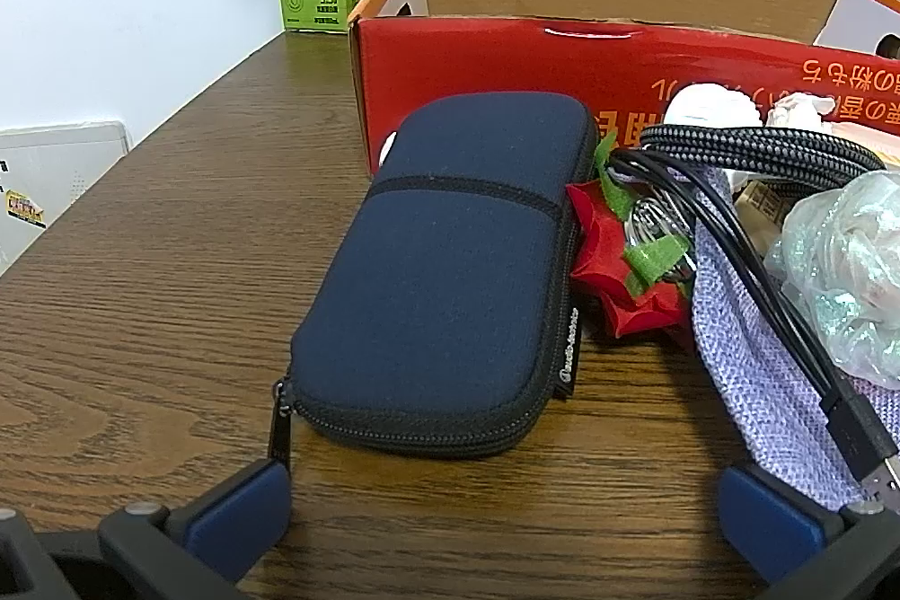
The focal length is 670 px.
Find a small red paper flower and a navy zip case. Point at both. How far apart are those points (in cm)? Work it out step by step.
Small red paper flower: pixel (614, 269), depth ≈ 17.9 cm
Navy zip case: pixel (445, 279), depth ≈ 16.9 cm
Difference across the image ≈ 4.5 cm
Depth difference = 17.9 - 16.9 = 1.0 cm
Total distance = sqrt(difference across the image^2 + depth difference^2) = sqrt(4.5^2 + 1.0^2) = 4.6 cm
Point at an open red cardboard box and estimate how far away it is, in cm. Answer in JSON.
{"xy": [681, 46], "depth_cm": 22.7}
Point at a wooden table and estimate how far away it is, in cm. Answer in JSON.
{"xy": [66, 333], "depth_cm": 20.1}
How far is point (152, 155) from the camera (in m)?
0.32
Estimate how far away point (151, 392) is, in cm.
18.0
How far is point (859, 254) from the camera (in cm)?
15.9
